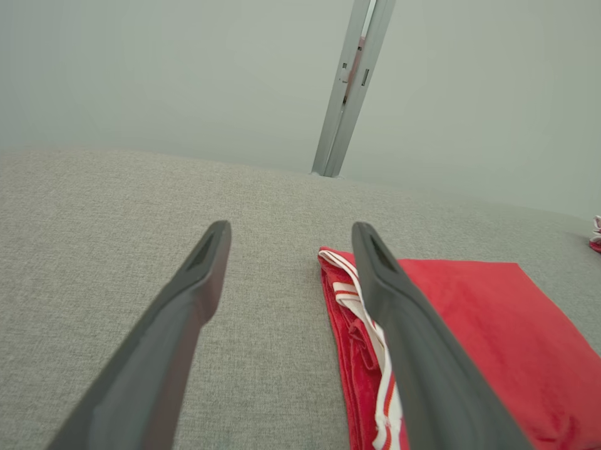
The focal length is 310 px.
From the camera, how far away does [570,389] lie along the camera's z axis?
212 mm

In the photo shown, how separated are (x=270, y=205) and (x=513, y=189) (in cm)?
82.4

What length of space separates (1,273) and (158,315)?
0.238 m

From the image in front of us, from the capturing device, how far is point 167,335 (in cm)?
6.4

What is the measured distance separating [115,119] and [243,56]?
33.1 centimetres

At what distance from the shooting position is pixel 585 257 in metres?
0.430

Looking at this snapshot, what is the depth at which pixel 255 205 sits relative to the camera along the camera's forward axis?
0.346m

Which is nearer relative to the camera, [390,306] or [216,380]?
[390,306]

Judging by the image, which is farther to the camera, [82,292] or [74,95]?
[74,95]

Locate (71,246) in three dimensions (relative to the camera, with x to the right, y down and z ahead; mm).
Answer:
(-192, 18, 240)

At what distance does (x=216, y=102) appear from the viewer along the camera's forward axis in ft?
2.178

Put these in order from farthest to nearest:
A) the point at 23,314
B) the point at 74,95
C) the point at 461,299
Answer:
the point at 74,95, the point at 461,299, the point at 23,314

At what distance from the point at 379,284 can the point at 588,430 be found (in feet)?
0.754

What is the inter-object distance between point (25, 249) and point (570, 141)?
112.6 centimetres

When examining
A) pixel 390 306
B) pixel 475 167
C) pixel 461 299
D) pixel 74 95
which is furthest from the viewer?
pixel 475 167

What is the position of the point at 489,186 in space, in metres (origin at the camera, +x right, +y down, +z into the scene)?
(0.526, -0.108, 0.864)

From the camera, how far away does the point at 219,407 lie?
0.177 m

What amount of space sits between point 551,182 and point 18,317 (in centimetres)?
114.7

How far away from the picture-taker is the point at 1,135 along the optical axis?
651 mm

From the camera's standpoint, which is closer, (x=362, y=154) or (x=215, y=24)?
(x=215, y=24)

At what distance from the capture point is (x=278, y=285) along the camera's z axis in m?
0.255

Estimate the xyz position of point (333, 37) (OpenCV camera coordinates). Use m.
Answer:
(0.070, -0.389, 0.615)

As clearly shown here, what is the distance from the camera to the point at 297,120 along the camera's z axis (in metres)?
0.707
